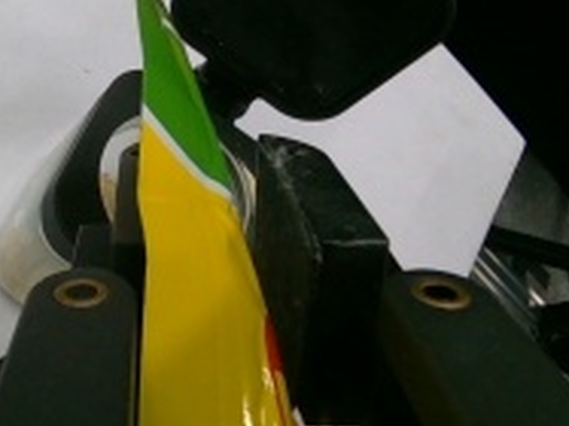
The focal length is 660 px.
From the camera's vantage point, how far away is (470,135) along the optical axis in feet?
1.539

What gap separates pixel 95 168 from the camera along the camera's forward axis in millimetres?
202

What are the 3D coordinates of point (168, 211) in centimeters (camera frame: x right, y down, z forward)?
(-1.7, 0.0, 9.4)

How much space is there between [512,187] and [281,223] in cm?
157.2

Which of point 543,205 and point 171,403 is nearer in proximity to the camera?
point 171,403

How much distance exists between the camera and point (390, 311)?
79mm

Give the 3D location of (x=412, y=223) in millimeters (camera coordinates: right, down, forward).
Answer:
(72, 6, 409)

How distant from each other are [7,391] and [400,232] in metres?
0.354

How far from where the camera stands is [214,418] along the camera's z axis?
74mm

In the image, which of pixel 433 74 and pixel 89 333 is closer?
pixel 89 333

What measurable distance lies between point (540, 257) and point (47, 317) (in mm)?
1519

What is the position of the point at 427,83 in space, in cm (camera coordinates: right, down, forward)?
(9.1, -8.6, 46.0)

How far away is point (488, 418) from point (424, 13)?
16.4 cm

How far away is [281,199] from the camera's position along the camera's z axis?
95 mm

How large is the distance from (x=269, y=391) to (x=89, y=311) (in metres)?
0.023

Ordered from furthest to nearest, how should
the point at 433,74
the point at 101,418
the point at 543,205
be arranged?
the point at 543,205, the point at 433,74, the point at 101,418

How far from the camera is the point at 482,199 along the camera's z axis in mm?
456

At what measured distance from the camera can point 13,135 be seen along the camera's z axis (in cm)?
27.2

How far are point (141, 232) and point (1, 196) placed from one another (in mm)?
197

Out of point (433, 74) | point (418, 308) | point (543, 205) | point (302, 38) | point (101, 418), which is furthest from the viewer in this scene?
point (543, 205)

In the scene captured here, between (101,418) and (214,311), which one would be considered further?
(214,311)

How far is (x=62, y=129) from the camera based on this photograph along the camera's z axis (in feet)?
0.943

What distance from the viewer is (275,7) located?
0.701 ft
